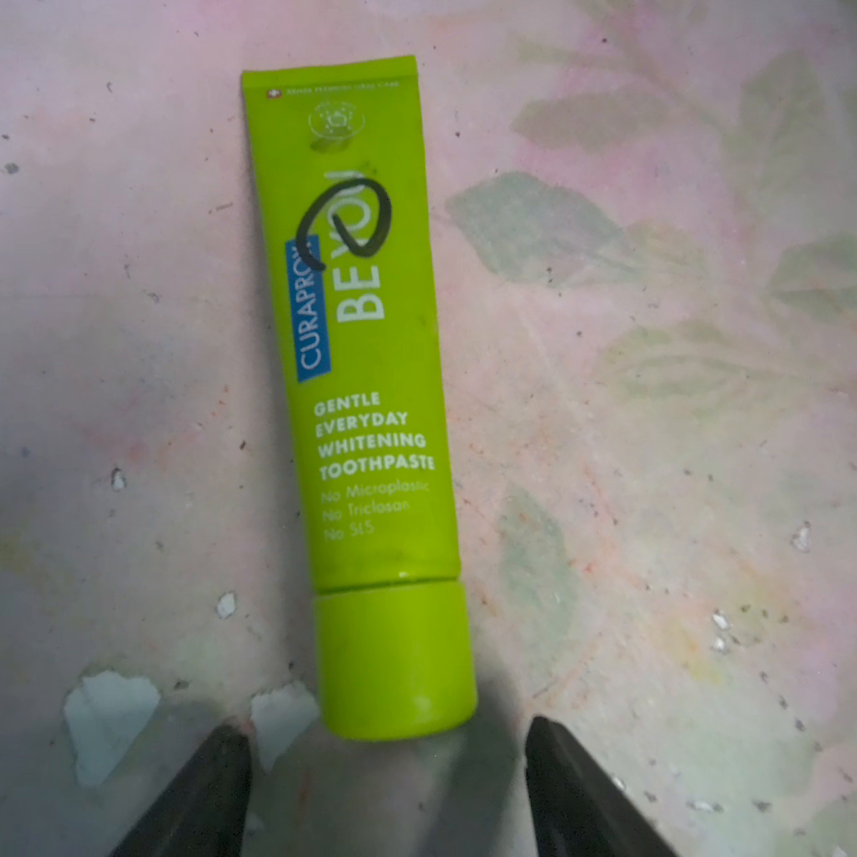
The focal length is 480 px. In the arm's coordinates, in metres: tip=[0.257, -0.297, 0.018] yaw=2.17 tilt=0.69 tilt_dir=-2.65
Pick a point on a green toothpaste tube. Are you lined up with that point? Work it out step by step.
Green toothpaste tube: pixel (361, 386)
Spot straight below the gripper: (391, 719)
Error right in the picture ~ -0.007 m
Error up in the picture ~ 0.059 m
Picture right, in the arm's axes = (cos(yaw), sin(yaw)) = (cos(2.17), sin(2.17)) = (-0.564, 0.826)
Picture up, in the arm's axes = (-sin(yaw), cos(yaw)) = (-0.826, -0.564)
Move = error right * picture right + error up * picture up = -0.007 * (-0.564, 0.826) + 0.059 * (-0.826, -0.564) = (-0.045, -0.039) m
Target = tip + move = (0.257, -0.297) + (-0.045, -0.039) = (0.212, -0.336) m
Distance to move = sqrt((-0.045)**2 + (-0.039)**2) = 0.060 m
Lined up (within 0.02 m)? 0.060 >= 0.02, so no
